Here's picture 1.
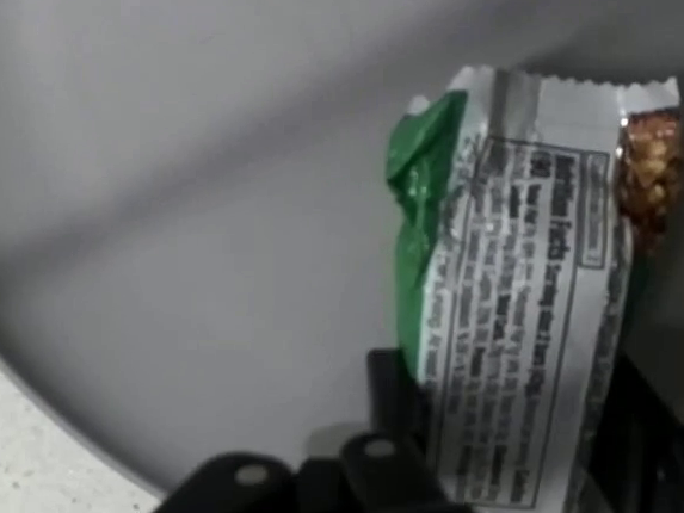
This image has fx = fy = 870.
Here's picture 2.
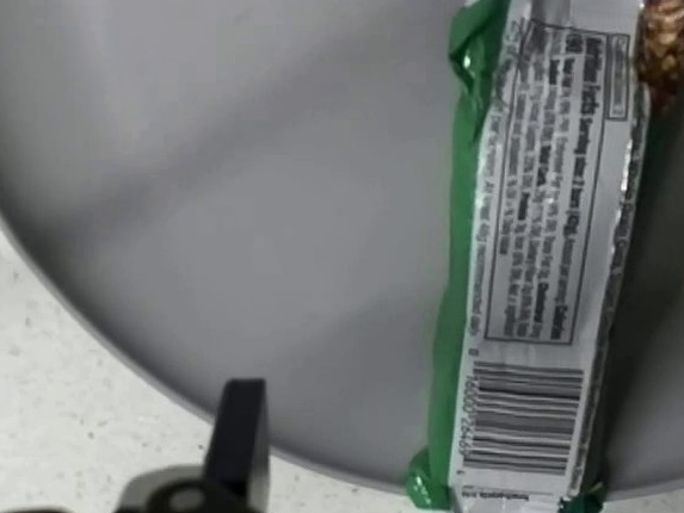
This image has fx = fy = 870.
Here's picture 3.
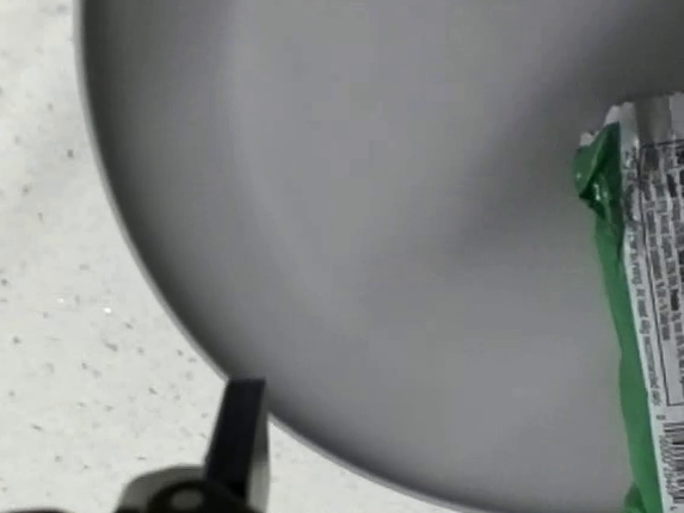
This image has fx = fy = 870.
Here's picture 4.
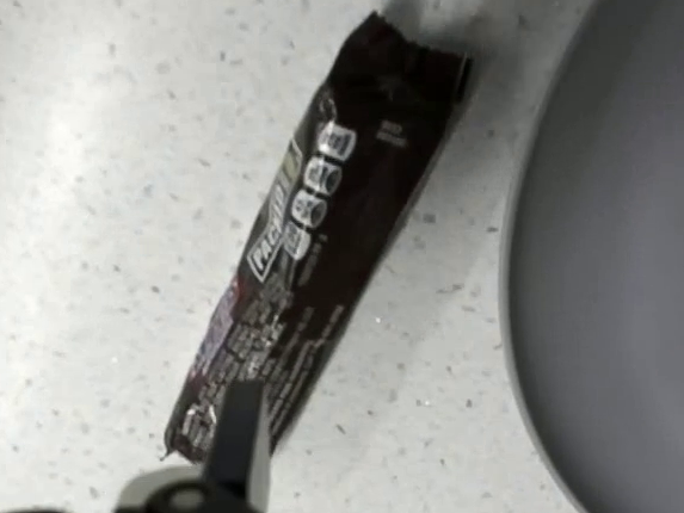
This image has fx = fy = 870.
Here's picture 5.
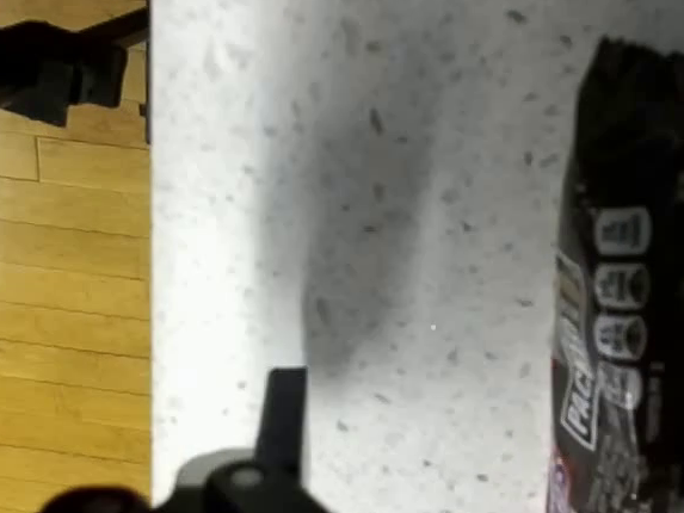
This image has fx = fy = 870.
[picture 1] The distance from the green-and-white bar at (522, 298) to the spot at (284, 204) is 61 mm.
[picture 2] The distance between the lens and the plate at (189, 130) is 208 mm.
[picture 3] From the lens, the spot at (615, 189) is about 212 mm away.
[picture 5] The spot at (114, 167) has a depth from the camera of 1094 mm.
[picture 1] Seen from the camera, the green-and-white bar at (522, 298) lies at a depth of 144 mm.
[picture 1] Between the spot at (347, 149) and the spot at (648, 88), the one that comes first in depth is the spot at (648, 88).
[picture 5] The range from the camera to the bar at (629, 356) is 140 mm.
